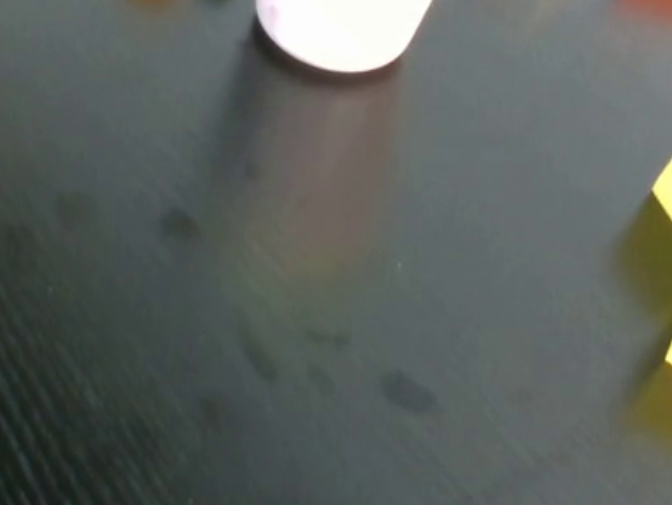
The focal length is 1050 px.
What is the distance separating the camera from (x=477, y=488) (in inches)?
11.64

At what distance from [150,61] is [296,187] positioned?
0.075 m

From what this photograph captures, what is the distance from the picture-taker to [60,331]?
29.8 centimetres

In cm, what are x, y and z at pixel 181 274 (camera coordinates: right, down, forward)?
(-4.7, 0.7, 32.2)

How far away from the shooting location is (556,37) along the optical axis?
1.449ft

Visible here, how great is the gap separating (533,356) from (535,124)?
0.358 feet

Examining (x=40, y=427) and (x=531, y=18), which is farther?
(x=531, y=18)

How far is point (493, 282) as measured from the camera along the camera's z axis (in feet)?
1.139

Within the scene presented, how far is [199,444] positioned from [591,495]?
11.2cm

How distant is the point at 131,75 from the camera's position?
0.373m

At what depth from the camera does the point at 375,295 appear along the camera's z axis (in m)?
0.333

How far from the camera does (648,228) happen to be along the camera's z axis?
0.380m

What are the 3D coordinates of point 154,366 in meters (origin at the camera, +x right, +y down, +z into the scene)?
(-0.052, 0.033, 0.298)

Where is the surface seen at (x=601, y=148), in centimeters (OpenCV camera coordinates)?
(9.8, -3.8, 40.3)

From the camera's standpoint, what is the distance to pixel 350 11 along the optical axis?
15.10 inches

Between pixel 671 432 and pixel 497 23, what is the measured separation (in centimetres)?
19.1

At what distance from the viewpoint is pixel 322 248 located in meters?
0.341

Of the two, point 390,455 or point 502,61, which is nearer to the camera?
point 390,455

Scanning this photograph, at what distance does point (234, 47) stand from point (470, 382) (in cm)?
16.0

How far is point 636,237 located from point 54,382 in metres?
0.207

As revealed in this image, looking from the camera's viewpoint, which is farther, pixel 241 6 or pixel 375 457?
pixel 241 6
